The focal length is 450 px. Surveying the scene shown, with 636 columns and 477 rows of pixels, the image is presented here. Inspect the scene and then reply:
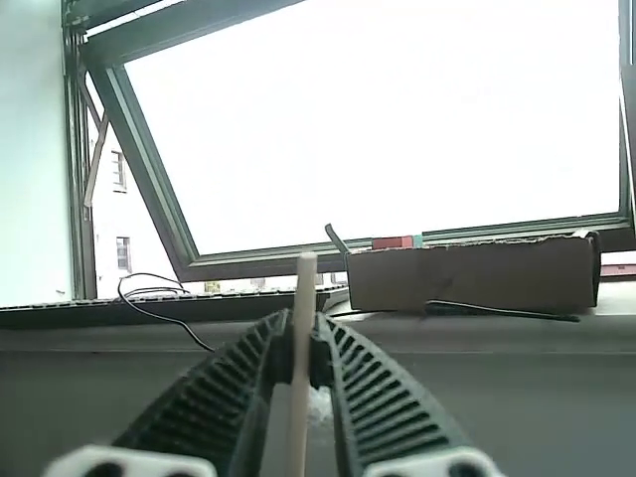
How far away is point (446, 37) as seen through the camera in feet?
2.238

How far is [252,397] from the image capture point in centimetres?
9.2

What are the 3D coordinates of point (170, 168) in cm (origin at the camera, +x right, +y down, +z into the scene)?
(-31.9, -14.1, 89.7)

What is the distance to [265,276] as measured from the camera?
0.875m

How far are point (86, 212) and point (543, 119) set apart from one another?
76.0cm

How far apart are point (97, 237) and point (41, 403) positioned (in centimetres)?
31.8

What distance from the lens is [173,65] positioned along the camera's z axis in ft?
2.691

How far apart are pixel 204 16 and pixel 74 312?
21.05 inches

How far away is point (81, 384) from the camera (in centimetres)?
53.2

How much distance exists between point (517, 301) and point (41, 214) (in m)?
0.694

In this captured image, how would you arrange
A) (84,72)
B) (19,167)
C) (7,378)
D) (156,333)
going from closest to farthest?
(156,333) → (7,378) → (19,167) → (84,72)

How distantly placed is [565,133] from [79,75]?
32.02 inches

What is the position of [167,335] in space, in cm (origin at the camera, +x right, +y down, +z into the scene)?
(-15.8, 9.4, 43.8)

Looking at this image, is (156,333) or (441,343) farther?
(156,333)

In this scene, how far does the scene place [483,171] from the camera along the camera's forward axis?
73.0 centimetres

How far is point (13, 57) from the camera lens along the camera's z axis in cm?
66.9

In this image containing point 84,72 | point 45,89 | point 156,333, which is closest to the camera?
point 156,333

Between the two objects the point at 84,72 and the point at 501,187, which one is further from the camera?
the point at 84,72

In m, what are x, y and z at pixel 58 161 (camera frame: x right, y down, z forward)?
(-0.443, -0.127, 0.733)

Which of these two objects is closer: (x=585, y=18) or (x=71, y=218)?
(x=585, y=18)

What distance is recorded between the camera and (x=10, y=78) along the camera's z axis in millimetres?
662

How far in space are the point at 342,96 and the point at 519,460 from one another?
59.3 centimetres

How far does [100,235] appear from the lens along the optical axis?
0.803 metres
